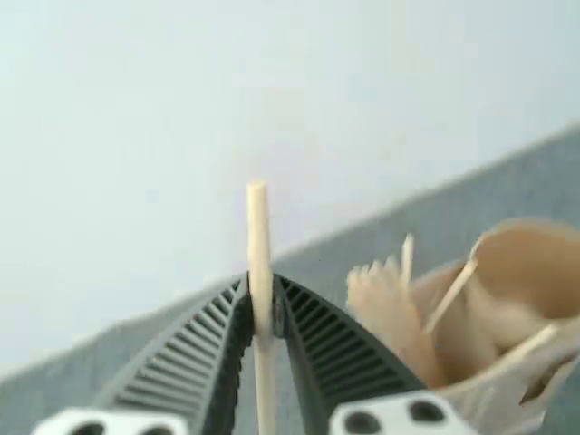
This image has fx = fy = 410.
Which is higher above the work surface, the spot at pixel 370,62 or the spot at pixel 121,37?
The spot at pixel 121,37
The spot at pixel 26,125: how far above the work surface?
~26.3 centimetres
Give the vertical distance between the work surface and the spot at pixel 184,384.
~32.6 centimetres
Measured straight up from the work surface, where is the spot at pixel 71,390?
~0.0 centimetres
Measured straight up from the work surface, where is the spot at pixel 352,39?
~23.7 centimetres
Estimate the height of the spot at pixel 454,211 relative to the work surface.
~0.0 centimetres
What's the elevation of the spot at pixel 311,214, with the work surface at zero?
~3.9 centimetres
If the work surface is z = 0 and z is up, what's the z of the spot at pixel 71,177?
~20.4 centimetres
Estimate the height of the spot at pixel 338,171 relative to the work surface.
~8.8 centimetres
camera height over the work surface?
~40.2 centimetres
